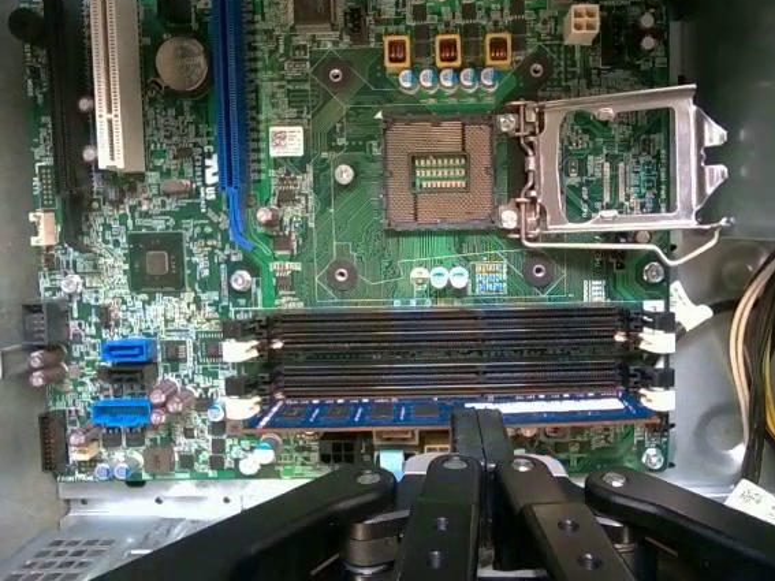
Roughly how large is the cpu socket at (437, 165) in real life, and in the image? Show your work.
Real size ≈ 4.1 cm
Edges: (437, 117), (439, 228)
Size in the image = √((439 − 437)² + (228 − 117)²) = 111 px
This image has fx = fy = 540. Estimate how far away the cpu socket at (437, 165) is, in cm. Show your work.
Depth = focal length × real size / size in the image = 540 × 4.1 / 111 = 19.9 cm
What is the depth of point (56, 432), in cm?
21.0
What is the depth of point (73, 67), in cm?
19.8
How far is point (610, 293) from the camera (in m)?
0.205
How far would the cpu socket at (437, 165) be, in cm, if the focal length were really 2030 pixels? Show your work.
Depth = focal length × real size / size in the image = 2030 × 4.1 / 111 = 75.0 cm
